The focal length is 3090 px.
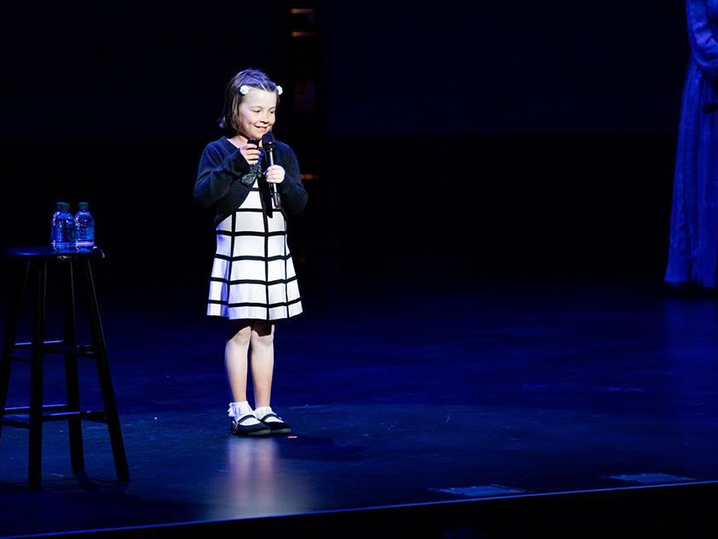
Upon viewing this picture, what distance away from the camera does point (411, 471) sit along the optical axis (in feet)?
25.2

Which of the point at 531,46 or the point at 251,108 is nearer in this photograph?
the point at 251,108

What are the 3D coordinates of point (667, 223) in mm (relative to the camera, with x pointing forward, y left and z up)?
(22401, -2238, 336)

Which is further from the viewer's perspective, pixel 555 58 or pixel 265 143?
pixel 555 58

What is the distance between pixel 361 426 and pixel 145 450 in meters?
0.96

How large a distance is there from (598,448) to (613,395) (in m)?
1.84

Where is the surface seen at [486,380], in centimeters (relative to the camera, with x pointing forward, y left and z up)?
(1071, -44, -39)

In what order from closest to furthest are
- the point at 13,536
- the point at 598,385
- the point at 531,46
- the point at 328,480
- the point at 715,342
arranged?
the point at 13,536
the point at 328,480
the point at 598,385
the point at 715,342
the point at 531,46

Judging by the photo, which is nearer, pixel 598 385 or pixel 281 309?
pixel 281 309

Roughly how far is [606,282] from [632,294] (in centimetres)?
122

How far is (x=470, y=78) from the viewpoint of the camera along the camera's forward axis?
69.4 feet

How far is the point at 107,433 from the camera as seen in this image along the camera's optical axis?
877 centimetres

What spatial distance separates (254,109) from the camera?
8624 mm

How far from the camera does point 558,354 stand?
11988mm

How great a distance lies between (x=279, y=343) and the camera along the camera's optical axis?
504 inches

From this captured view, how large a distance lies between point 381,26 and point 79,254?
13.7 metres

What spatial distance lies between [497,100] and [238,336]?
12.5 m

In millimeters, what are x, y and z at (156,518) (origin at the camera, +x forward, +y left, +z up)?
(6615, 434, -532)

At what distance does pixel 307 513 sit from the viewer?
21.5 feet

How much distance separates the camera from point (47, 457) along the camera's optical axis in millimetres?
8121

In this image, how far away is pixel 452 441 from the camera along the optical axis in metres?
8.49

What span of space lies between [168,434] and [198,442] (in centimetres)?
26

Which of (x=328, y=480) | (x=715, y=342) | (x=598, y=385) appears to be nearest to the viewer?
(x=328, y=480)
